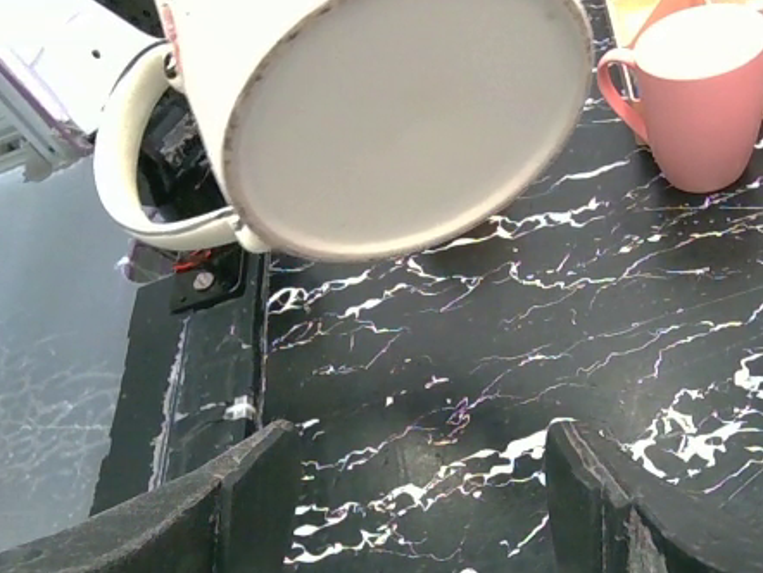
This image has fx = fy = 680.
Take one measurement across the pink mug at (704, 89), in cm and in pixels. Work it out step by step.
Real span: about 11.3 cm
Edge pixels: (661, 19), (748, 160)
Span in the image = sqrt((748 - 661)^2 + (160 - 19)^2) = 166 px
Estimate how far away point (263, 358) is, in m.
0.526
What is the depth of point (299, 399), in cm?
48.6
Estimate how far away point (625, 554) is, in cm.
8.8
